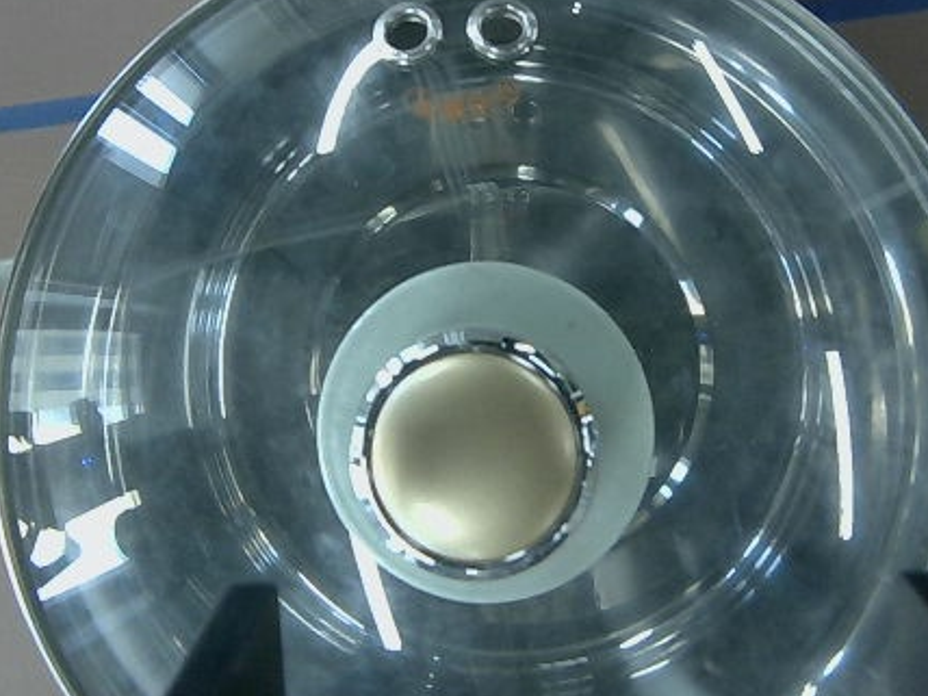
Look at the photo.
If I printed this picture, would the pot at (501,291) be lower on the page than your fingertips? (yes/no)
no
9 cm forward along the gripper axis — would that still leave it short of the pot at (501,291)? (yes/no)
no
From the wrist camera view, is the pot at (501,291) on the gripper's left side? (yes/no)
yes
